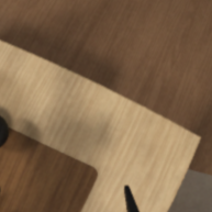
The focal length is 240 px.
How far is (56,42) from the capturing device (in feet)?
3.53

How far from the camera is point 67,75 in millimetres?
278

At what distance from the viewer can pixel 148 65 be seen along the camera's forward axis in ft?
3.65

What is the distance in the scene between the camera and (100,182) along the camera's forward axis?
266 mm

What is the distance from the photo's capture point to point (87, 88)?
278 mm

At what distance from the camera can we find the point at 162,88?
3.632ft

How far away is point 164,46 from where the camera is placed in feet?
3.73
